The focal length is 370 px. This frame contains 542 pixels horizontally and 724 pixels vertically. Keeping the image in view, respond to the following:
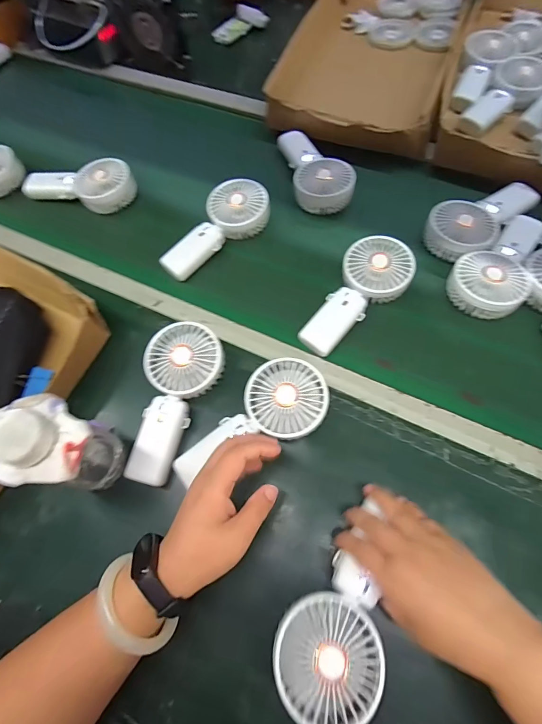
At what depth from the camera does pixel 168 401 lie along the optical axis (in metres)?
0.420

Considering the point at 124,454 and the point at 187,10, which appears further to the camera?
the point at 187,10

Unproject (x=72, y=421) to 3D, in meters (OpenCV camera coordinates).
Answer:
(-0.174, 0.052, 0.321)

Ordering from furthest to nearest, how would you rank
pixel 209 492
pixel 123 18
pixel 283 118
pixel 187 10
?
1. pixel 187 10
2. pixel 123 18
3. pixel 283 118
4. pixel 209 492

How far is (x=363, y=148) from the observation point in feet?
1.964

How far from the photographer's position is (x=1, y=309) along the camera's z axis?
45.4 cm

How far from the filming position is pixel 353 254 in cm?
48.5

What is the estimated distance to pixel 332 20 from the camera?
2.457 feet

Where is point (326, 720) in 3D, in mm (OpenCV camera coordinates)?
(42, 269, 280)

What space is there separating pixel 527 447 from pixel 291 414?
0.263 metres

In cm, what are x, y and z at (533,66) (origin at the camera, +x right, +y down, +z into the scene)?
(42.9, -48.2, 59.6)

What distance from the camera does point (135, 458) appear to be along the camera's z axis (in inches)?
15.72

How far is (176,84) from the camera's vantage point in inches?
30.15

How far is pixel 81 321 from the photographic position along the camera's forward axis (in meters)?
0.431

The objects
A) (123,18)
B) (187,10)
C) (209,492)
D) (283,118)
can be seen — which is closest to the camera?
(209,492)

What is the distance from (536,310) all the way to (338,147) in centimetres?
40.1

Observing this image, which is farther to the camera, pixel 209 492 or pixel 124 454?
pixel 124 454

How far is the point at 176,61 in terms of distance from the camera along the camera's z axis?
73.1 cm

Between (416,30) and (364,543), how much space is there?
0.920 m

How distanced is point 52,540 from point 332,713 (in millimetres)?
315

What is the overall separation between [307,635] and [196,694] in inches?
5.29

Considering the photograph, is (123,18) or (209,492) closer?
(209,492)

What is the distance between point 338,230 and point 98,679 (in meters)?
0.561
